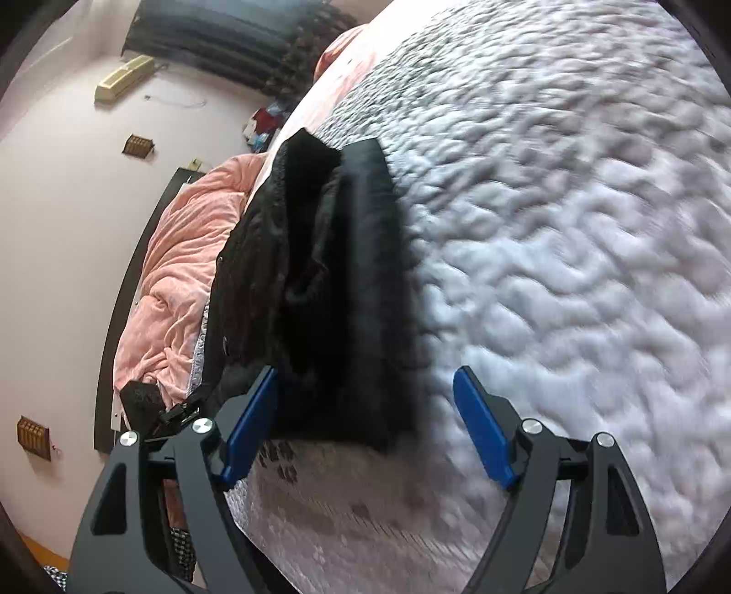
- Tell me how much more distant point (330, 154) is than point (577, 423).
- Roughly 9.4 centimetres.
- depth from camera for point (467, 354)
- Roughly 12.5 centimetres.
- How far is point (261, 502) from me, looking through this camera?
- Roughly 29.5 centimetres.
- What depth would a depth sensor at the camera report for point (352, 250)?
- Roughly 14.3 centimetres.
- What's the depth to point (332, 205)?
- Roughly 14.5 centimetres.
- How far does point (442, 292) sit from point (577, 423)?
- Roughly 9.5 centimetres.
